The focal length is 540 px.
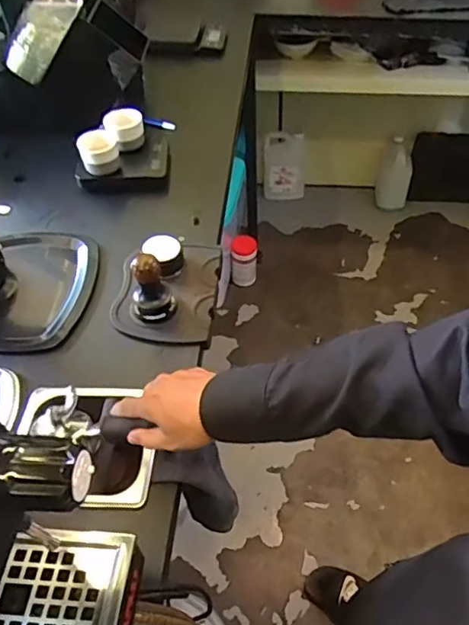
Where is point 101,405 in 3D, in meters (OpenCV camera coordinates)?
(-0.176, 0.126, 0.727)

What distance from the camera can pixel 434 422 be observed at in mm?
428

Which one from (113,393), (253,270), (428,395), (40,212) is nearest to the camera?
(428,395)

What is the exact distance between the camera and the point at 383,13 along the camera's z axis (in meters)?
1.56

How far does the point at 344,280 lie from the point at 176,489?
5.831 ft

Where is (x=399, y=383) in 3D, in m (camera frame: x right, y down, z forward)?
(0.136, 0.058, 0.433)

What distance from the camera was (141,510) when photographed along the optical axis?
2.024 feet

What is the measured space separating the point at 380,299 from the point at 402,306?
9.7 centimetres

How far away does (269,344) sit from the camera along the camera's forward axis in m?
2.02

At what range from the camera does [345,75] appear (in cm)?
180.9

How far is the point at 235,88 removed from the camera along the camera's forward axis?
1647 millimetres

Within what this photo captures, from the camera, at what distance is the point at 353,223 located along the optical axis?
2491mm

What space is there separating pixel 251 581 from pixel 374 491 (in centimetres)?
45.5

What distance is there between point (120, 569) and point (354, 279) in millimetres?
1934

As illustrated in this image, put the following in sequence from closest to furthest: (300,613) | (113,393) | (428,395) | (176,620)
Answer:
1. (428,395)
2. (176,620)
3. (113,393)
4. (300,613)

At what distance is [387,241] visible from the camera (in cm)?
238.4

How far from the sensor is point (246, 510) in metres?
1.56

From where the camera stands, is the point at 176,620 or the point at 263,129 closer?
the point at 176,620

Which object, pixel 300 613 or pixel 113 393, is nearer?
pixel 113 393

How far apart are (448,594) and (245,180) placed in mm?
1878

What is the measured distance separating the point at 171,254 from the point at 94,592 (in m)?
0.51

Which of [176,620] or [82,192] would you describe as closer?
[176,620]

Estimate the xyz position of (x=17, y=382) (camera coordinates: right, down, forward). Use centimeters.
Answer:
(-29.2, 9.7, 74.8)
